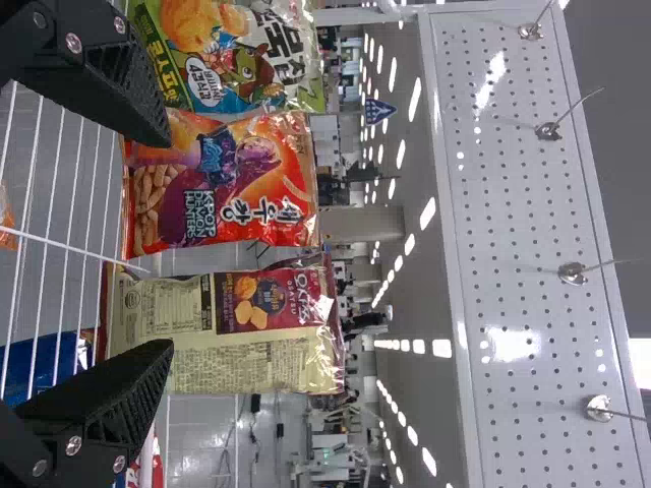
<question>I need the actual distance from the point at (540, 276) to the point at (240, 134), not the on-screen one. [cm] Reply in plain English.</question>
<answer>The distance is about 37.3 cm.</answer>
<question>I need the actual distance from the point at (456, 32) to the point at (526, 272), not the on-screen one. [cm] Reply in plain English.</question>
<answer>The distance is about 32.5 cm.</answer>
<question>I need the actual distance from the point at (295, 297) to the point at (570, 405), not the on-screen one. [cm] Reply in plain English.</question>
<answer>The distance is about 31.5 cm.</answer>
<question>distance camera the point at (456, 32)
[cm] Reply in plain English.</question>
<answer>52.4 cm from the camera.</answer>
